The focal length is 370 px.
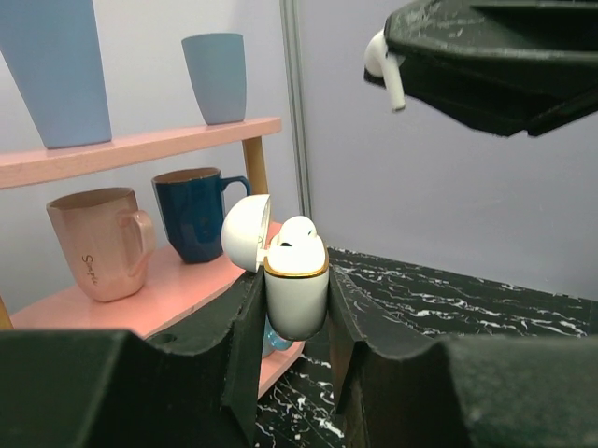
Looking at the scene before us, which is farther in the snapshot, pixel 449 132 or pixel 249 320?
pixel 449 132

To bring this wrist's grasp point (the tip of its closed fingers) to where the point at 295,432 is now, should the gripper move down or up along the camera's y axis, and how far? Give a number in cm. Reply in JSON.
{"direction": "down", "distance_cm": 23.2}

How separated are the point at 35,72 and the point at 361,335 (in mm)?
372

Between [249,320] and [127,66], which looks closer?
[249,320]

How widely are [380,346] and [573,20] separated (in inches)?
5.58

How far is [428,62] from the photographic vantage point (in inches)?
5.19

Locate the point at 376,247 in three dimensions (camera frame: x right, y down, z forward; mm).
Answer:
(201, 54, 969)

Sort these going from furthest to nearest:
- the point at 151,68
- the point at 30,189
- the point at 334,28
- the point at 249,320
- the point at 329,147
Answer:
the point at 329,147 > the point at 334,28 > the point at 151,68 > the point at 30,189 > the point at 249,320

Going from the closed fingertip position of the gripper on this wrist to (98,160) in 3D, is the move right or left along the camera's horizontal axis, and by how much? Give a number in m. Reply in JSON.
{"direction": "left", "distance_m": 0.153}

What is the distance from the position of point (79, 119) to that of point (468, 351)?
15.51 inches

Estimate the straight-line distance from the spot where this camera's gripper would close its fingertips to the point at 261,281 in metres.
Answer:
0.030

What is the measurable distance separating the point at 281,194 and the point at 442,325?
1.838ft

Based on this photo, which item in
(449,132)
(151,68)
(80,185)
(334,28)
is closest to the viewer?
(80,185)

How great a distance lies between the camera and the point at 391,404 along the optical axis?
5.5cm

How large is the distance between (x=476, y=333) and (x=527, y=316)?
0.107 metres

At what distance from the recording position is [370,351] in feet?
0.214

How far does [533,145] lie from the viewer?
0.671 meters

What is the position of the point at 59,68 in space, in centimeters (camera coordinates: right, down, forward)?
(-21.2, -14.0, 31.7)

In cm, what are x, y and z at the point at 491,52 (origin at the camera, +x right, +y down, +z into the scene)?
(6.8, -6.2, 12.7)

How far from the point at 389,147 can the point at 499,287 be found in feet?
1.273

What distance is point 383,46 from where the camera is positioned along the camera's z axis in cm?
13.1

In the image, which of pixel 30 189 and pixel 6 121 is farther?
pixel 30 189

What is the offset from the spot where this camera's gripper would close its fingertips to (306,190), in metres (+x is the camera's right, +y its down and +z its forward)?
(0.021, -0.125, 0.903)

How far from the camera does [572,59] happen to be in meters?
0.121

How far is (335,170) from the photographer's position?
0.977 m

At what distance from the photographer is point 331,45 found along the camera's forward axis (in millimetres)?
873

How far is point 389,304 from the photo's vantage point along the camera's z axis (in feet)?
2.259
